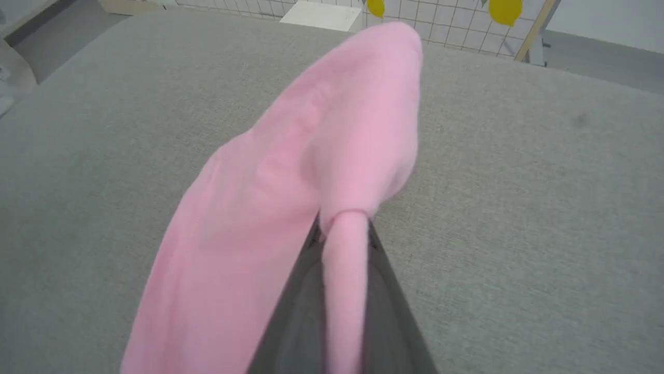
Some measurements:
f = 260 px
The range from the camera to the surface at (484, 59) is 28.5 centimetres.
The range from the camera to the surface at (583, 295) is 15.5 centimetres.
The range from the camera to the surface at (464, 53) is 29.2 centimetres.
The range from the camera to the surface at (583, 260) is 16.5 centimetres.
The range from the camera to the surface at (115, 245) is 20.2 centimetres.
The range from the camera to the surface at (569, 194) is 18.9 centimetres.
